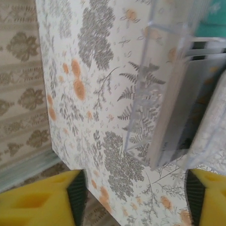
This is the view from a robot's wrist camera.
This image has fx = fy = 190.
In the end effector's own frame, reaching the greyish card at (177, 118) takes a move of 0.027 metres right, 0.012 metres up and 0.040 metres forward.
